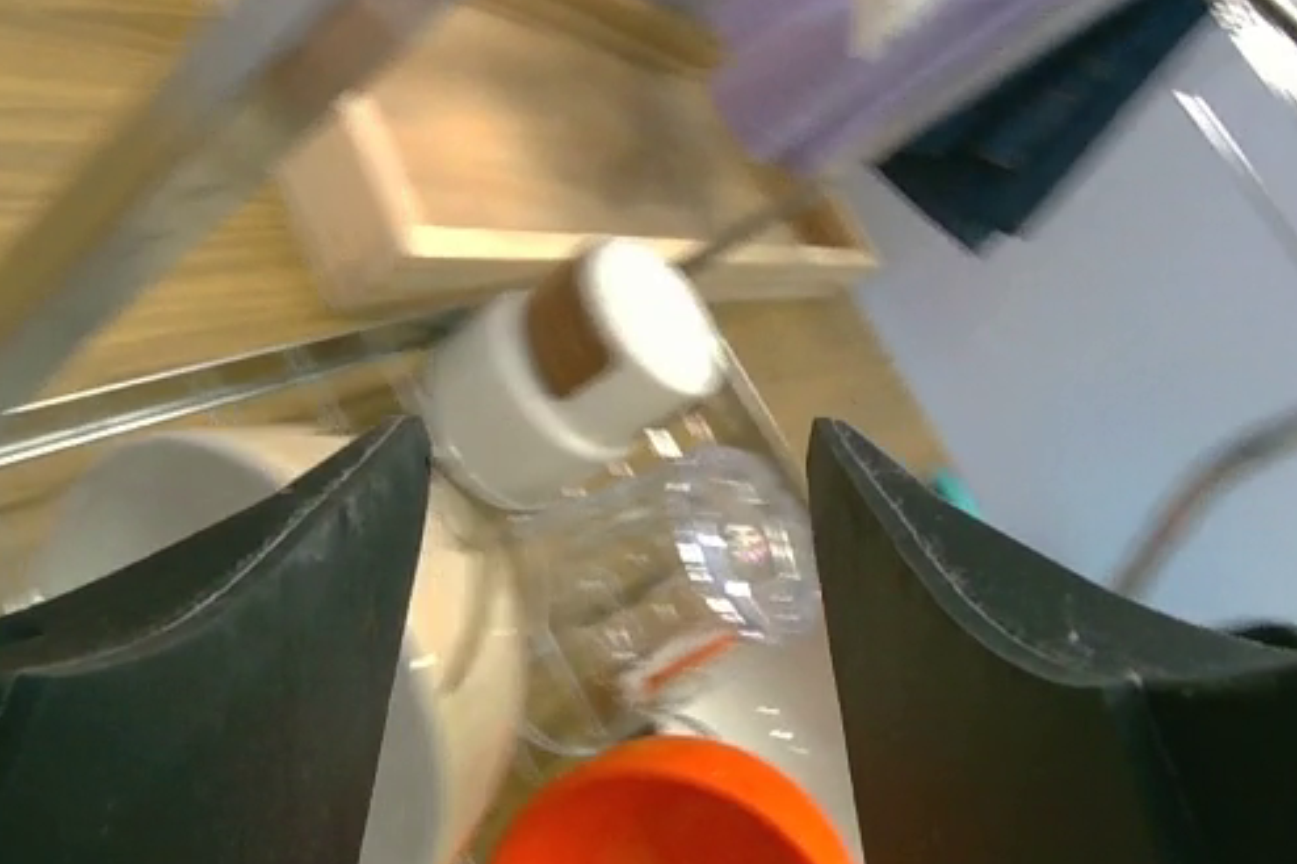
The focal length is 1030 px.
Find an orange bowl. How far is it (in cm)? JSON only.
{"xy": [673, 831], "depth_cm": 29.2}
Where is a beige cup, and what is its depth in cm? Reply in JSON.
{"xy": [161, 489], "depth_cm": 21.5}
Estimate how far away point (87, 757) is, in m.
0.062
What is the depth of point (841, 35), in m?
0.558
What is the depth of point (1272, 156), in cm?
82.7
